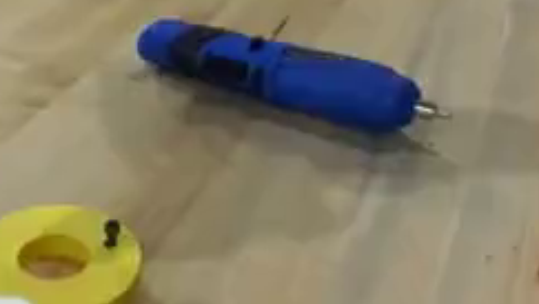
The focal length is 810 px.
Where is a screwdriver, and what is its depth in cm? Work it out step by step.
Position in the image: (340, 89)
Edges: (138, 39), (446, 116)
Size in the image = sqrt((446 - 138)^2 + (116 - 39)^2) = 317 px
True size: about 22.9 cm
Distance from the camera = focal length * true size / size in the image = 810 * 22.9 / 317 = 58.5 cm
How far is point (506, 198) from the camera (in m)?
0.498
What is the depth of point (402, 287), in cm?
42.9
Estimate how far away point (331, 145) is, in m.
0.540
